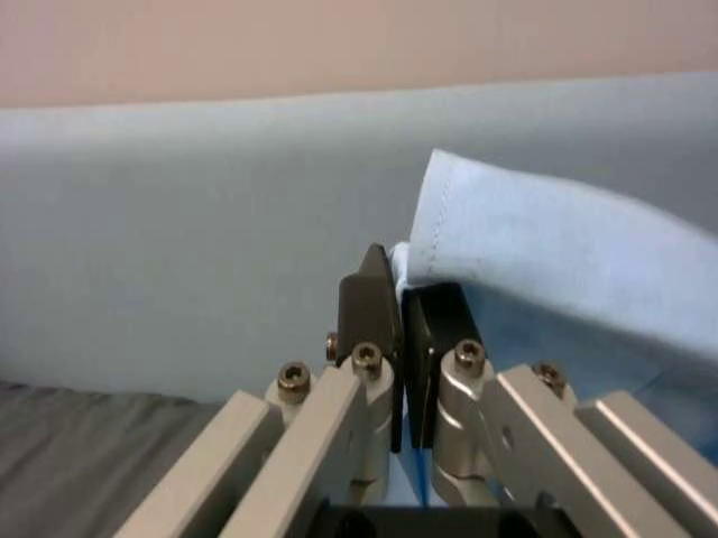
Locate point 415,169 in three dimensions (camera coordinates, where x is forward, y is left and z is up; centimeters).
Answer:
(47.1, -7.9, 10.0)

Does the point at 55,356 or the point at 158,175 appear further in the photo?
the point at 55,356

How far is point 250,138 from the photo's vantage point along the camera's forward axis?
501mm

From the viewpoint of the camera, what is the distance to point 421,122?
466mm

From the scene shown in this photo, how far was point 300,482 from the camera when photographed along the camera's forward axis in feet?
0.20

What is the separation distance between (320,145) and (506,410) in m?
0.44

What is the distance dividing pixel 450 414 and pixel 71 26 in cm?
76.6

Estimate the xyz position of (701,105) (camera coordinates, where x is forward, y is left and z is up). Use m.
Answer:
(0.415, -0.400, 0.144)

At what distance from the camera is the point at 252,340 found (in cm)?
59.1

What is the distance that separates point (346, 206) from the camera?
0.50m

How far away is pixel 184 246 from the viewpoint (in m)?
0.56

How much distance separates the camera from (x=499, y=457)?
0.08 m

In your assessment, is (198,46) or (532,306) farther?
(198,46)

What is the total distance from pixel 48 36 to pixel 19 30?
5.0 centimetres

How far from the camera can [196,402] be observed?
2.065 feet

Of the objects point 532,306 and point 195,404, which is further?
point 195,404

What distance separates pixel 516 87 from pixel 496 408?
48.2 centimetres
